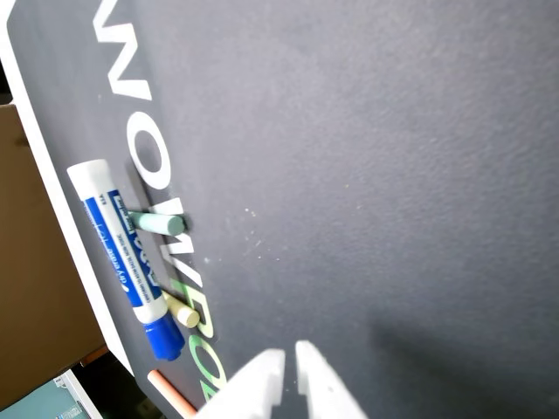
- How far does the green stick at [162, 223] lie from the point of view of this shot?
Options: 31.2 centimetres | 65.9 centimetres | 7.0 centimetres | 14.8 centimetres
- 14.8 centimetres
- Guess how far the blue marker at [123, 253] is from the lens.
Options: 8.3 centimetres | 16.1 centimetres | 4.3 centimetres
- 16.1 centimetres
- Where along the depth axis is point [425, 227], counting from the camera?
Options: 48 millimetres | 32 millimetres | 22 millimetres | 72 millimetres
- 72 millimetres
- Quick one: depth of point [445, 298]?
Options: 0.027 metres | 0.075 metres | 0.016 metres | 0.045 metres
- 0.075 metres
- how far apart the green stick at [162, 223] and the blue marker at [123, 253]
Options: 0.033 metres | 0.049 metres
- 0.033 metres
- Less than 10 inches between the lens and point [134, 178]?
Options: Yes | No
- Yes
